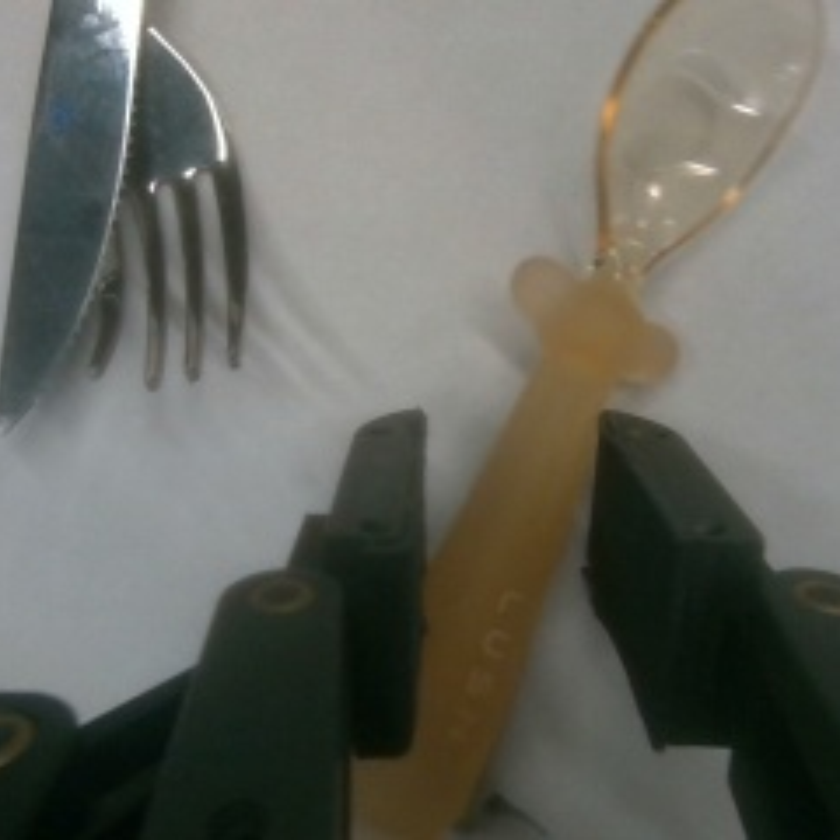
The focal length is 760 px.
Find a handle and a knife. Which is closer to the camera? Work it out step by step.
Handle: pixel (491, 568), depth ≈ 8.4 cm
Knife: pixel (85, 82), depth ≈ 11.4 cm
Compare the depths: 8.4 < 11.4
Closer to the camera: handle
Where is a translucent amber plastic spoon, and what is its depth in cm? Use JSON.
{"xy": [715, 78], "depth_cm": 12.0}
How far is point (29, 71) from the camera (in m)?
0.123
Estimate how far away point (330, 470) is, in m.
0.113
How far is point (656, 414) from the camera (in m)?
0.113
